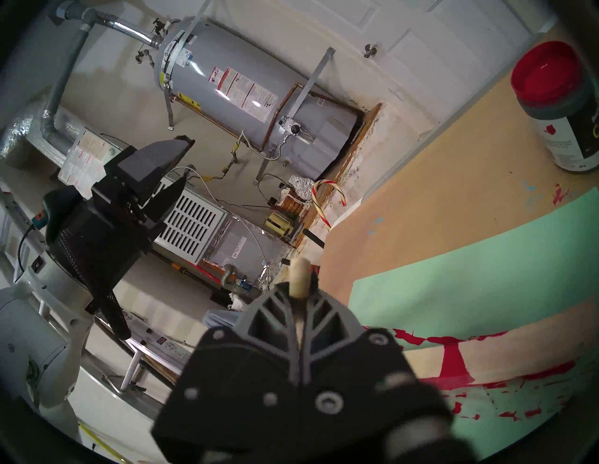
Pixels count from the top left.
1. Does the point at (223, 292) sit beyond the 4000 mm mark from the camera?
No.
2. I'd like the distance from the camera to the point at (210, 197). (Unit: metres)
1.316 m.
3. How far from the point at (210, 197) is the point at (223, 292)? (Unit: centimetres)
78.4 cm.
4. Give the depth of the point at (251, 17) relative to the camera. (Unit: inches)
50.8 in.
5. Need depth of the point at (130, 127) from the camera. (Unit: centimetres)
181.1 cm.
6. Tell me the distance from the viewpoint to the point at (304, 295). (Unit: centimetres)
11.0 cm.
